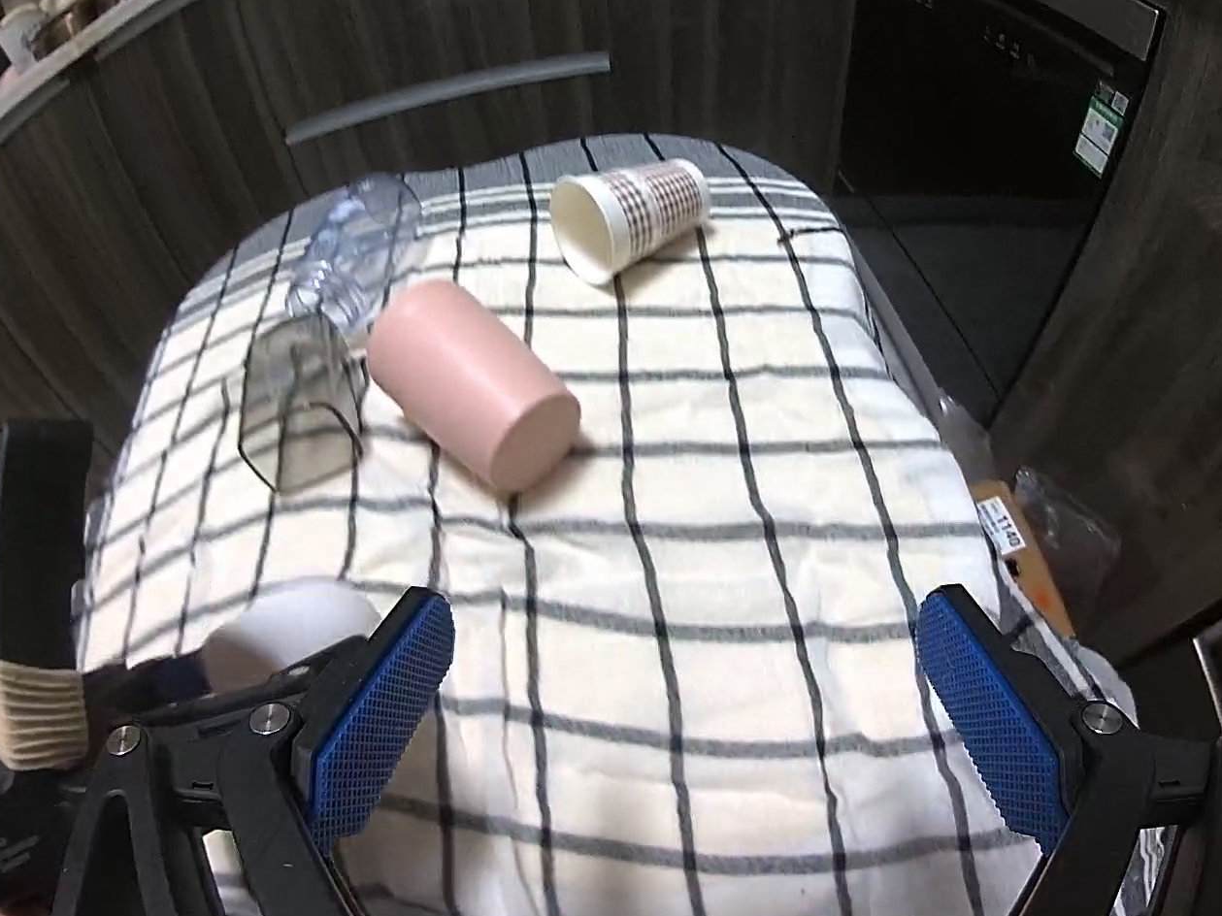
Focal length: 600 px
The translation of the cloth at <724, 535> that puts it where the pink cup at <473, 378> is, in camera coordinates, is 0.12 m to the left, 0.07 m up and 0.01 m back.
the location of the patterned paper cup at <628, 213> relative to the pink cup at <473, 378>, in camera left/right, up/down, forward/back: 0.06 m to the right, 0.11 m up and 0.09 m forward
